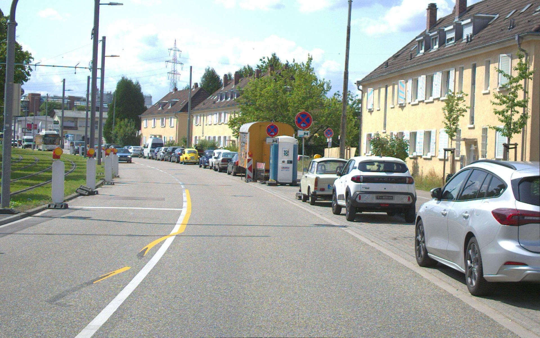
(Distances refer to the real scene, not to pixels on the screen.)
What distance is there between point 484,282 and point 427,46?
46.9m

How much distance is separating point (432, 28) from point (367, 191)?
1731 inches

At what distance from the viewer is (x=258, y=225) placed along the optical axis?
65.4 ft

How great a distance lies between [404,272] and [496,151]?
30.0 meters

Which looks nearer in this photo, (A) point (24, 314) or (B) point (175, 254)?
(A) point (24, 314)

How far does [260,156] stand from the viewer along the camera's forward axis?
49260 millimetres

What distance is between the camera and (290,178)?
149ft

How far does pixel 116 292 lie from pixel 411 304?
125 inches

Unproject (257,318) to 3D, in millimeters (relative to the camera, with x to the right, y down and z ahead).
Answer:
(-100, 1396, 8885)

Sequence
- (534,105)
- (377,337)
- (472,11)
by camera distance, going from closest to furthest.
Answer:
(377,337) < (534,105) < (472,11)

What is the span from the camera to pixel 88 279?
11.5m

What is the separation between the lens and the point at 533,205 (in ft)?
31.5

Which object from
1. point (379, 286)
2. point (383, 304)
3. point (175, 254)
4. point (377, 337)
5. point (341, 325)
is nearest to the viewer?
point (377, 337)

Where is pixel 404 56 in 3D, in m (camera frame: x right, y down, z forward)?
(8.77, -6.95, 62.05)

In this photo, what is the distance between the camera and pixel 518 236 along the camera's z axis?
9.60 meters

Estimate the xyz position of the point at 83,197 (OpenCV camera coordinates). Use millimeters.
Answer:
(-5479, 948, 28583)

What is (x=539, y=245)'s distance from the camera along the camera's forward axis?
9.50m

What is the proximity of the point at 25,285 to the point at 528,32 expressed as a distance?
29.9 metres

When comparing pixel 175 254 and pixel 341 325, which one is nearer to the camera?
pixel 341 325

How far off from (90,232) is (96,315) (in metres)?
8.46

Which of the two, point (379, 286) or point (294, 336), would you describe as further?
point (379, 286)

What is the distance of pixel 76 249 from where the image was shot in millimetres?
14638

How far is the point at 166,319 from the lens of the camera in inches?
347
